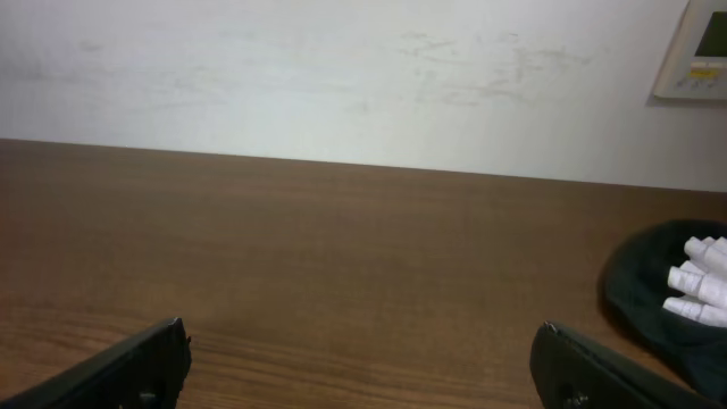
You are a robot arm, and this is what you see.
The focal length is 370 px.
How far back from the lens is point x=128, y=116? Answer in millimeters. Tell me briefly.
That's 659mm.
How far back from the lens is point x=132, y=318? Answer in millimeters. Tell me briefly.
That's 325mm.
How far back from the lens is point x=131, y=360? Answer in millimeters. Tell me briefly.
That's 71mm.
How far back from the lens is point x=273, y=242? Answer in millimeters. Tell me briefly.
That's 435mm.
